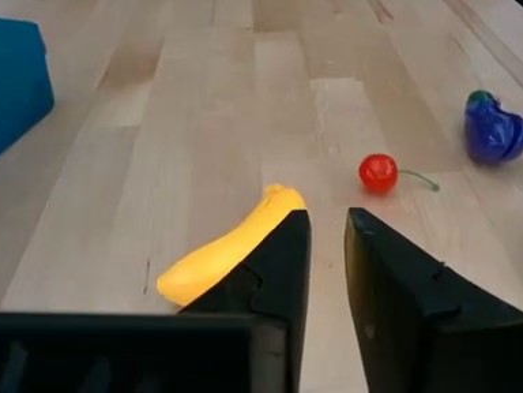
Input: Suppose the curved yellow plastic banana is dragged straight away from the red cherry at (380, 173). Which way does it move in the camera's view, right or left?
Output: left
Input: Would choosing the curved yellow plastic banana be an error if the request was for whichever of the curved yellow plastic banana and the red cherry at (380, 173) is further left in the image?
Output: no
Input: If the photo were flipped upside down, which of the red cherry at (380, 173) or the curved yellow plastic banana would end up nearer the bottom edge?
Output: the red cherry
